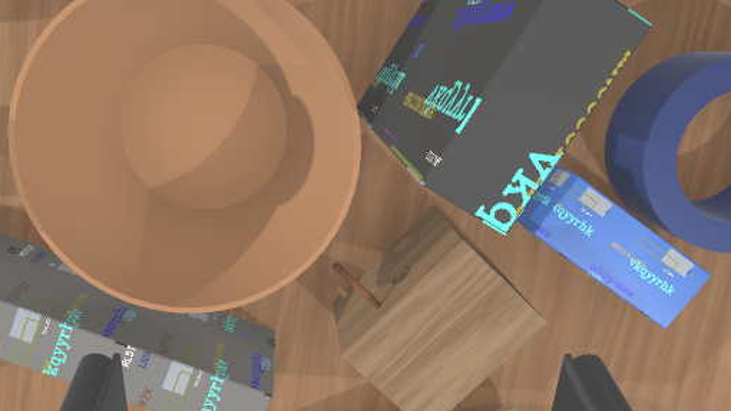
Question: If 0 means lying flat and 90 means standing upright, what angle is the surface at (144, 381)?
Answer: roughly 0 deg

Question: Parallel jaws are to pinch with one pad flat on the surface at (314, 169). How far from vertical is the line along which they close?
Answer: roughly 64 deg

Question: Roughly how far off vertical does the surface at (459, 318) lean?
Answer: roughly 90 deg

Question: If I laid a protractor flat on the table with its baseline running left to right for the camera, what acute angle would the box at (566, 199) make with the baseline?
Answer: roughly 37 deg

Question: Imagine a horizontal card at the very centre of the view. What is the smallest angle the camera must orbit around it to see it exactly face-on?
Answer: roughly 16 deg

